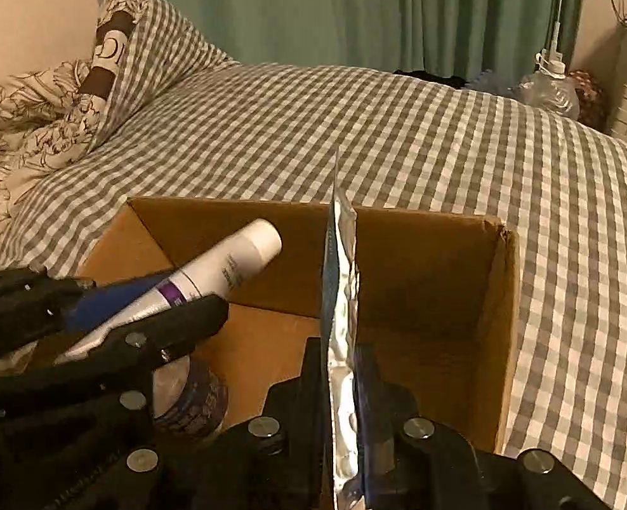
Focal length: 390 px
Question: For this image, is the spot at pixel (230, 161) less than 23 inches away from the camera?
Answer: yes

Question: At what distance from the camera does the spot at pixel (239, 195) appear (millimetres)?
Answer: 359 millimetres

